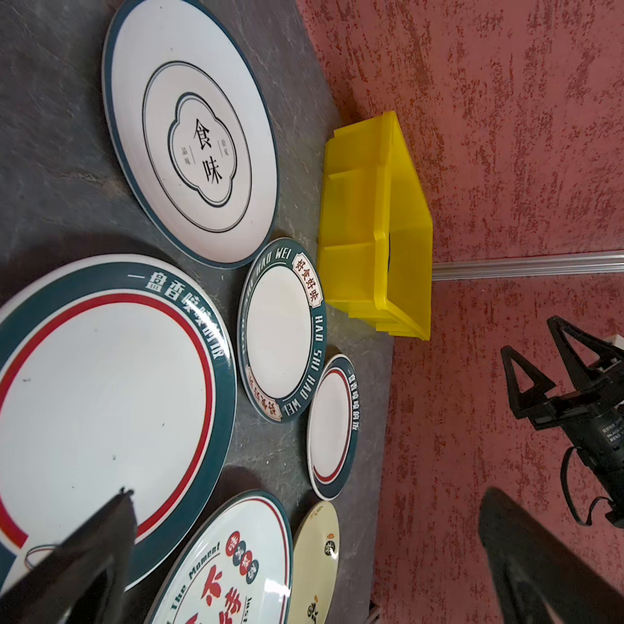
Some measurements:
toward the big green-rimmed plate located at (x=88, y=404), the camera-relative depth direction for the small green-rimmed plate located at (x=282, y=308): closer
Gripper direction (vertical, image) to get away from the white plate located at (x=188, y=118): down.
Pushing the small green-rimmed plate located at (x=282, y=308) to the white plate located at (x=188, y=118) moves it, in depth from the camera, closer
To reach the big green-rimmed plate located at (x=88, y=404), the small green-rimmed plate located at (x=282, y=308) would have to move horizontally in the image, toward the left.
